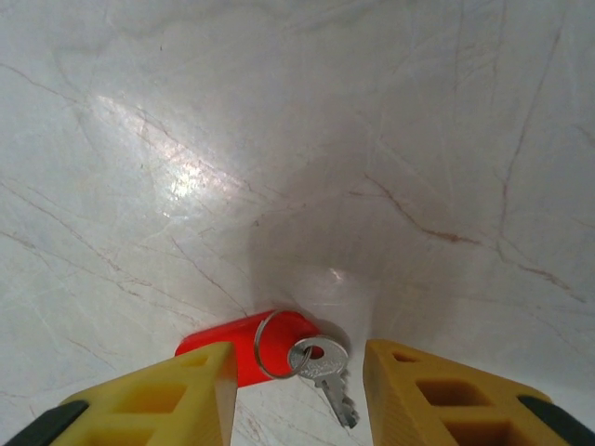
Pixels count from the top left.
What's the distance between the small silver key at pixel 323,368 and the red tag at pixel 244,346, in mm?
23 millimeters
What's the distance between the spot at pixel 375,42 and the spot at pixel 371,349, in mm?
65 millimeters
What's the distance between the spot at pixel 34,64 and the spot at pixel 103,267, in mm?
54 millimeters
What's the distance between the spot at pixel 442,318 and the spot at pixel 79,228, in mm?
99 millimeters
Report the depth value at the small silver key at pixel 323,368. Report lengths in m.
0.102 meters
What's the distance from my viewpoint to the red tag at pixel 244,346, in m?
0.103 meters
